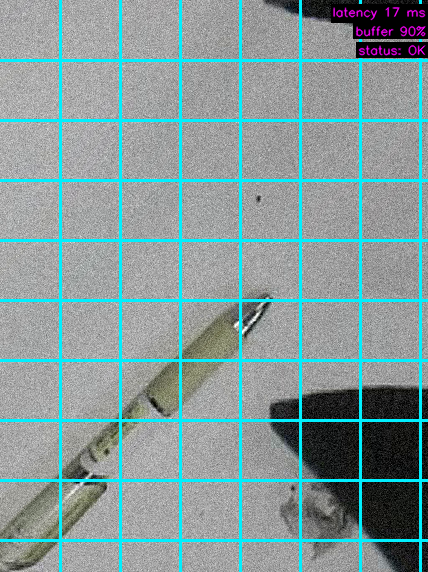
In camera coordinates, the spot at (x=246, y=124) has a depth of 11.2 in.
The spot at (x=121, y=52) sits 11.1 in from the camera.
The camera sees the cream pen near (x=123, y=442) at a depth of 11.4 in.
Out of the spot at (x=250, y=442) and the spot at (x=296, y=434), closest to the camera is the spot at (x=296, y=434).
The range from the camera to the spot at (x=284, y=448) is 11.8 in.
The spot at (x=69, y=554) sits 12.0 in from the camera.
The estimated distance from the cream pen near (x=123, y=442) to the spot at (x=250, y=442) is 1.8 in.
